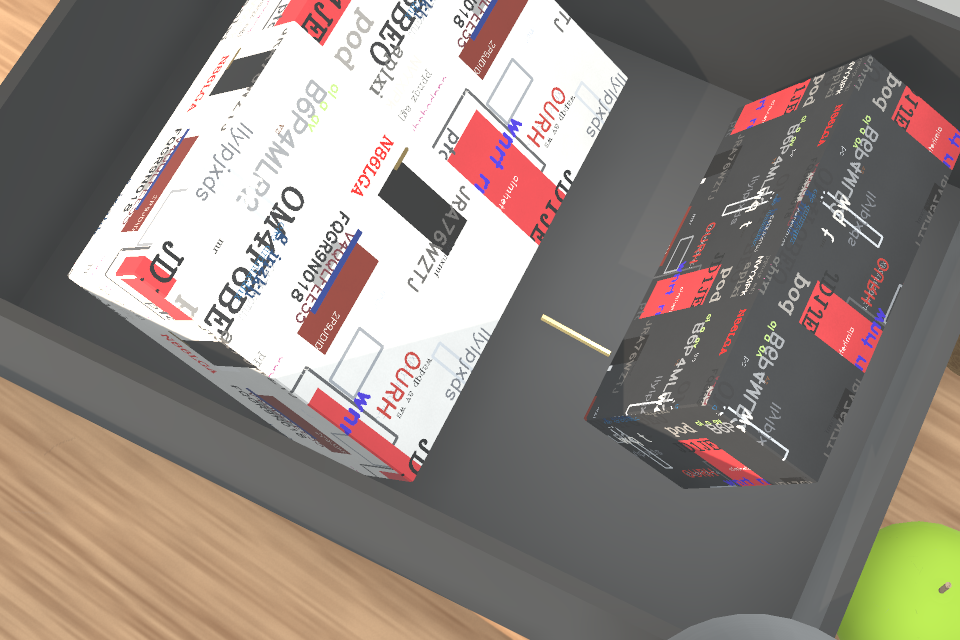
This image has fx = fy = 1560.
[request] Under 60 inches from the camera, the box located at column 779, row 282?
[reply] Yep
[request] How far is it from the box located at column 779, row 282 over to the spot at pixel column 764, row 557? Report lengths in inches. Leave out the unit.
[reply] 5.5
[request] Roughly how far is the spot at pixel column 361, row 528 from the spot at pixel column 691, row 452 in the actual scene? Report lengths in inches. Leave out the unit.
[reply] 5.6
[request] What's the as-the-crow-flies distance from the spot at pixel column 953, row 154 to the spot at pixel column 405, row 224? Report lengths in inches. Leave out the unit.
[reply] 9.5
